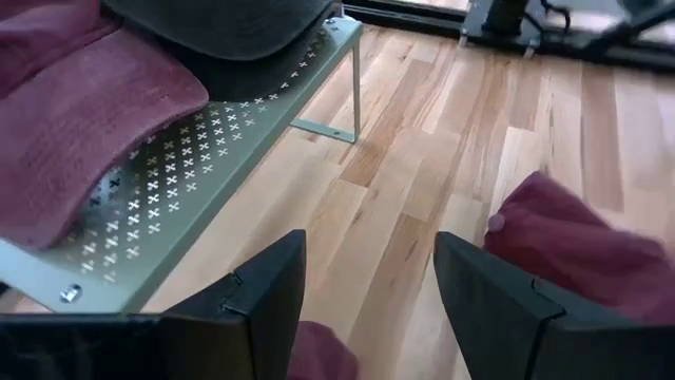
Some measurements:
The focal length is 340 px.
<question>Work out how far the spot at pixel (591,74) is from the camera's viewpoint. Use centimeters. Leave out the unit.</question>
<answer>53.1</answer>
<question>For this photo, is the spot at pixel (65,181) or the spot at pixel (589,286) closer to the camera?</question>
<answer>spot at pixel (65,181)</answer>
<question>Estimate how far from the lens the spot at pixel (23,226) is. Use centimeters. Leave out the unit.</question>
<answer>15.7</answer>
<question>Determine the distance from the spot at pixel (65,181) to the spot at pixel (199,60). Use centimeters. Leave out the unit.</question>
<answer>12.2</answer>
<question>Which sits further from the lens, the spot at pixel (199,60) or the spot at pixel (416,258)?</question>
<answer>spot at pixel (416,258)</answer>
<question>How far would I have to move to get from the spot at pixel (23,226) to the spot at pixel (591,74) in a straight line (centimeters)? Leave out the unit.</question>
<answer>68.9</answer>
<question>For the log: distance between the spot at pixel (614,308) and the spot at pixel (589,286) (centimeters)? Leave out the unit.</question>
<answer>2.1</answer>
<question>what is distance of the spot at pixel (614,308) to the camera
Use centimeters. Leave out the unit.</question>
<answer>25.8</answer>
